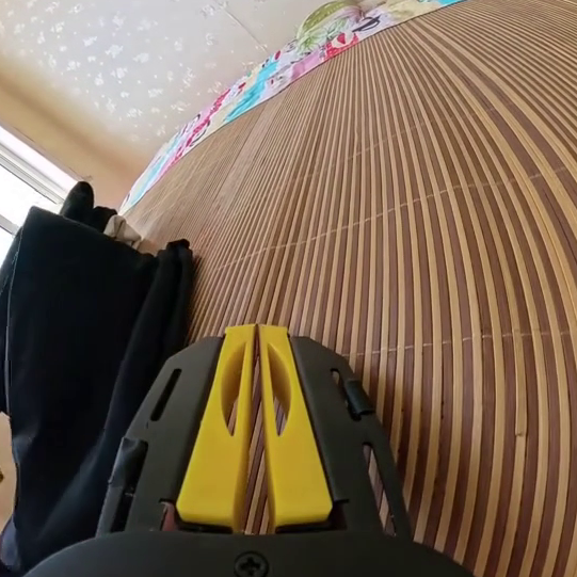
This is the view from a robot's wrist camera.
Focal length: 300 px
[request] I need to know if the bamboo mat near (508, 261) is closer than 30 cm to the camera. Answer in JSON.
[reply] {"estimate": true}
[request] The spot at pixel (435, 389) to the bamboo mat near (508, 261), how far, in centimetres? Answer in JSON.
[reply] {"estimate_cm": 8.7}
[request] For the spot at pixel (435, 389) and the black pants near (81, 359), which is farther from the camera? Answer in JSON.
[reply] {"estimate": "black pants near (81, 359)"}
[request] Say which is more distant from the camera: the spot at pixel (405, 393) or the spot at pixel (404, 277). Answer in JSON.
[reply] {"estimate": "spot at pixel (404, 277)"}
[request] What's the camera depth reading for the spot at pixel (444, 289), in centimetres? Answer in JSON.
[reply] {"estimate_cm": 17.0}
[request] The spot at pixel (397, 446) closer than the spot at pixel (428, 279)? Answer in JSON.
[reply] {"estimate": true}
